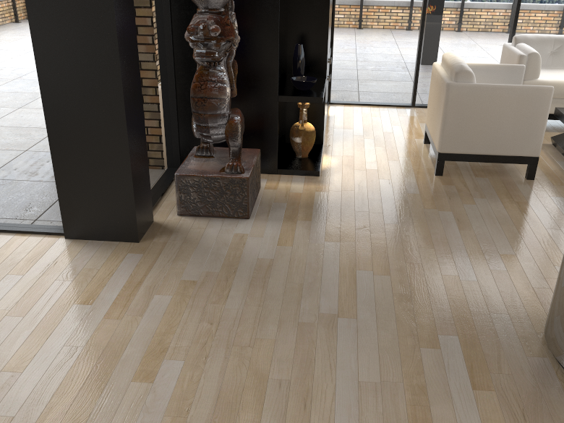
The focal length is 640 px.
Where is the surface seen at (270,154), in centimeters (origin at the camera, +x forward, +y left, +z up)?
(531, 9, 46)

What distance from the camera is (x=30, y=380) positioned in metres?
2.75

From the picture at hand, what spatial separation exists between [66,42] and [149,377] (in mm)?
1972

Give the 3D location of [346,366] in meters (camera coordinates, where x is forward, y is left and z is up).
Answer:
(2.89, -0.30, -0.71)

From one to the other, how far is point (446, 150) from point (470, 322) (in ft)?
7.68

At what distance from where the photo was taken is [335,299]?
11.3ft

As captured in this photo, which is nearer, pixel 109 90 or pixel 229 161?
pixel 109 90

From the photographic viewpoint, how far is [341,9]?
7386 mm

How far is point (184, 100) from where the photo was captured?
521 centimetres

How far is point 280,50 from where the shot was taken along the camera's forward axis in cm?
511

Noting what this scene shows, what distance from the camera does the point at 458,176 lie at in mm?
5409

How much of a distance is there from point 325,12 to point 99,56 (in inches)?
98.9

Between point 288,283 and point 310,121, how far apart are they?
266cm

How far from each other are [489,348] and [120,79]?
247 cm

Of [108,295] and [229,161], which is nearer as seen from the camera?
[108,295]

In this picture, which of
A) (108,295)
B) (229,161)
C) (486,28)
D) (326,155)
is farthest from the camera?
(486,28)

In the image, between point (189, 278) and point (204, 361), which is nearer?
point (204, 361)

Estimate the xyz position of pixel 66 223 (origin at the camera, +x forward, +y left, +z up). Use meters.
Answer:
(4.09, 1.37, -0.08)

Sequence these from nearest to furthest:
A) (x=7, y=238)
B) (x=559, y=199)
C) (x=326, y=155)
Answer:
(x=7, y=238), (x=559, y=199), (x=326, y=155)

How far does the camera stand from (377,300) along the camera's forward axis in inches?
136

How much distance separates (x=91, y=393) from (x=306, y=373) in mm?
949

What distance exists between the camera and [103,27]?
3.62 metres

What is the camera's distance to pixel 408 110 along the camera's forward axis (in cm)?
748
